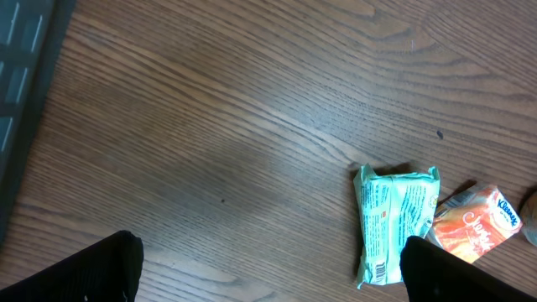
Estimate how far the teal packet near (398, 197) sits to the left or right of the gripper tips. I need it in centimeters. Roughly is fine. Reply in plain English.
With respect to the gripper tips, the lateral displacement of the teal packet near (398, 197) is 11 cm to the right.
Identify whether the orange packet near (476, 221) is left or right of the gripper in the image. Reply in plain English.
To grasp the orange packet near (476, 221), the jaws have to slide right.
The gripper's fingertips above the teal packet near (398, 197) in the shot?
No.
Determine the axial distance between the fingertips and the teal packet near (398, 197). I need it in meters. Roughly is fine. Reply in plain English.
Along where the gripper points, the separation between its tips and the teal packet near (398, 197) is 0.12 m.
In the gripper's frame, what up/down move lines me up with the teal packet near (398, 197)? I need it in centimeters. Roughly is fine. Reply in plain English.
The gripper's vertical error to the teal packet near (398, 197), expressed in its own frame, is 7 cm down.
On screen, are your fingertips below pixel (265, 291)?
No.
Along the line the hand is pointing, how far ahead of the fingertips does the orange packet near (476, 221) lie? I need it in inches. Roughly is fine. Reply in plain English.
Looking down the gripper's axis, the fingertips are behind the orange packet near (476, 221) by 5 in.
